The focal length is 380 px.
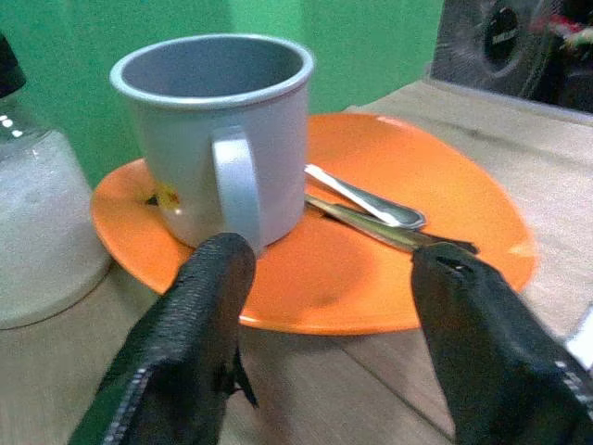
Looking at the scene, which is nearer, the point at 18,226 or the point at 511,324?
the point at 511,324

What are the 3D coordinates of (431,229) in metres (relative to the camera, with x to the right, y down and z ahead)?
(0.071, 0.003, 0.206)

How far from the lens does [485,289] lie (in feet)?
0.24

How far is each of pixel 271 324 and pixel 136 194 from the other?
0.11m

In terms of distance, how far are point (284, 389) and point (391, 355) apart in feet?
0.20

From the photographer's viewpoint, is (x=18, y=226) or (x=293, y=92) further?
(x=18, y=226)

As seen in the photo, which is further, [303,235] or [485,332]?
[303,235]

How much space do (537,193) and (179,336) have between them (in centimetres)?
33.4

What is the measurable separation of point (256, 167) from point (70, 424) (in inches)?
6.12

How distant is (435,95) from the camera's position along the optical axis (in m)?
0.50

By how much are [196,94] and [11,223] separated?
4.59 inches

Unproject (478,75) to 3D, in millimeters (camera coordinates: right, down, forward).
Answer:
(339, -282, 714)

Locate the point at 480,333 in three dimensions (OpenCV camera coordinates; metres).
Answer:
(0.032, 0.020, 0.068)

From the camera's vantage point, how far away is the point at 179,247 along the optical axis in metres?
0.18

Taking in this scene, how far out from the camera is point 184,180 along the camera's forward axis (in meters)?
0.15

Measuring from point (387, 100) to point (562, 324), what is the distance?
13.96 inches

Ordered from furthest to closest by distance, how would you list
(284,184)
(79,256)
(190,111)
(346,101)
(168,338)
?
(346,101) → (79,256) → (284,184) → (190,111) → (168,338)

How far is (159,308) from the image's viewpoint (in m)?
0.07

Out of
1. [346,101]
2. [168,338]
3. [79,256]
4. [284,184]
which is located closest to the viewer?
[168,338]

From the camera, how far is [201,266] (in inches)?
3.09

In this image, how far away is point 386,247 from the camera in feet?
0.63

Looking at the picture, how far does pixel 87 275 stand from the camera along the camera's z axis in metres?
0.23

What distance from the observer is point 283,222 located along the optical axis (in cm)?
18.2
